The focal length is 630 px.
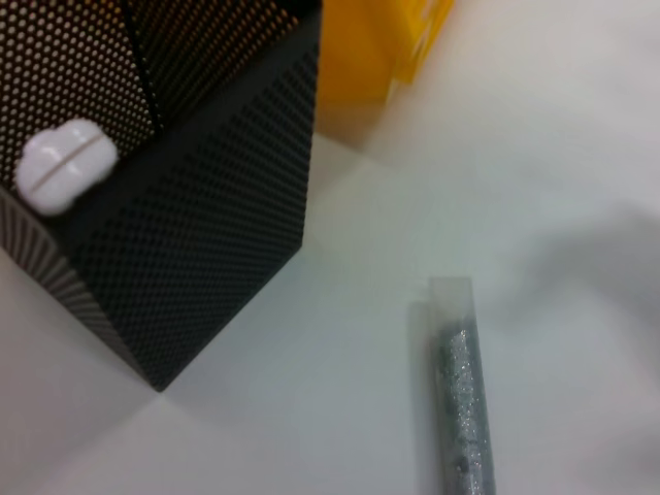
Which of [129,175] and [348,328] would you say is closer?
[129,175]

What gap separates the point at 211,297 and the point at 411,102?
130 mm

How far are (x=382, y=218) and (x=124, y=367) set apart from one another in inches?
4.14

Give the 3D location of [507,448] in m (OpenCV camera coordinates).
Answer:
(0.059, 0.063, 0.203)

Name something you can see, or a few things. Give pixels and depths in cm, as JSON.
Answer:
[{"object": "pen holder", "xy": [206, 206], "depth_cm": 14.2}, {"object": "slim grey stick", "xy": [459, 392], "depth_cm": 20.1}]

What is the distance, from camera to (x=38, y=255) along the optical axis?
0.474ft

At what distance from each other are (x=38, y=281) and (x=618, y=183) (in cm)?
21.8

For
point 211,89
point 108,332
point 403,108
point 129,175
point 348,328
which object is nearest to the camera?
point 129,175

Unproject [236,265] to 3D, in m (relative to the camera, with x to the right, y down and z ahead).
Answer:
(-0.025, 0.004, 0.183)

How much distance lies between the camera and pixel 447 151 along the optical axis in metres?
0.253

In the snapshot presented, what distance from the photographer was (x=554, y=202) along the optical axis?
24.6 cm

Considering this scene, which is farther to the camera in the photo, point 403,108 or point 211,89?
point 403,108

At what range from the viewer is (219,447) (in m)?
0.196

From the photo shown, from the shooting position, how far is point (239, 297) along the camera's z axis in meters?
0.205

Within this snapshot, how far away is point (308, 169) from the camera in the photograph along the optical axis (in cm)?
18.0

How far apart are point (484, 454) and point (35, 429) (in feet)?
0.448

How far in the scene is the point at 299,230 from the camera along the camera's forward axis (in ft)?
0.696

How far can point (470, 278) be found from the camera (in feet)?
0.745
